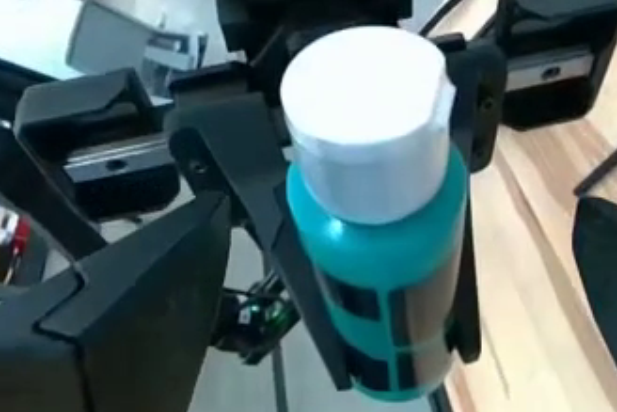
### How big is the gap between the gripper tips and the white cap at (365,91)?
Approximately 2.7 cm

